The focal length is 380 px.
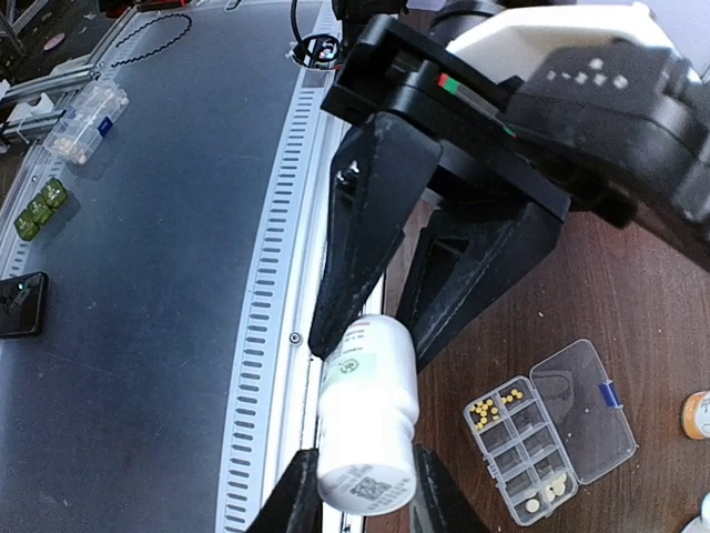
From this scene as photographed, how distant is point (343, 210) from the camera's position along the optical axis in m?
0.139

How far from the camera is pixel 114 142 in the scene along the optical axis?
0.421 metres

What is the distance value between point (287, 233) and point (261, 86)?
0.752 feet

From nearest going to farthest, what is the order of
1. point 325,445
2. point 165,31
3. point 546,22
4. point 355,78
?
point 546,22, point 325,445, point 355,78, point 165,31

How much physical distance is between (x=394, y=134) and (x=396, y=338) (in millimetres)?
59

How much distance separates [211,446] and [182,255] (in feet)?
0.624

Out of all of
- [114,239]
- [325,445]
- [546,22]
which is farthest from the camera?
[114,239]

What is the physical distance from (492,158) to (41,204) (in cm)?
52.3

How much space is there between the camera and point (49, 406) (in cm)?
29.1

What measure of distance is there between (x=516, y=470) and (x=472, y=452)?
44 millimetres

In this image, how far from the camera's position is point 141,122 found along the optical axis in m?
0.432

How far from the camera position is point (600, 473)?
269 mm

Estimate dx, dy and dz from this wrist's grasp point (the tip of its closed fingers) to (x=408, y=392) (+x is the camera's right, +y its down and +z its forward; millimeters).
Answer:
(11, -20, 5)

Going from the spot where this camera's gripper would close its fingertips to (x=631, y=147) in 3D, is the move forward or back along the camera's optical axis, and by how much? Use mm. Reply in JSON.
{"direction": "back", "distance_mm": 56}

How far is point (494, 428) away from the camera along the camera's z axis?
0.291 meters

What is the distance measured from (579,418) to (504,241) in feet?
0.937

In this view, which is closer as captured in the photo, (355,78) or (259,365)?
(355,78)

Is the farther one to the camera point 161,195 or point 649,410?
point 161,195

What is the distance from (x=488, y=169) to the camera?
102mm

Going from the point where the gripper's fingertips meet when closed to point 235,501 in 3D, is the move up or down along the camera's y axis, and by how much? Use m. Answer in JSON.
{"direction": "down", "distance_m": 0.153}

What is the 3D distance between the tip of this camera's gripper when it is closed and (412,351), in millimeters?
38

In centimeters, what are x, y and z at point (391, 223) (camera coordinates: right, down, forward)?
(0.8, -1.1, 10.4)

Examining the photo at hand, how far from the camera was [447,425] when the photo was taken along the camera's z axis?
299 mm

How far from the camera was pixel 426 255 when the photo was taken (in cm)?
15.4

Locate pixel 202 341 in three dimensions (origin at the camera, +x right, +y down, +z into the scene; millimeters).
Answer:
(-147, 73, 325)

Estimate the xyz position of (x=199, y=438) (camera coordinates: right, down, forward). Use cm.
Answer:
(-14.5, 15.6, 29.2)

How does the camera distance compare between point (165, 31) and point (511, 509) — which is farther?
point (165, 31)
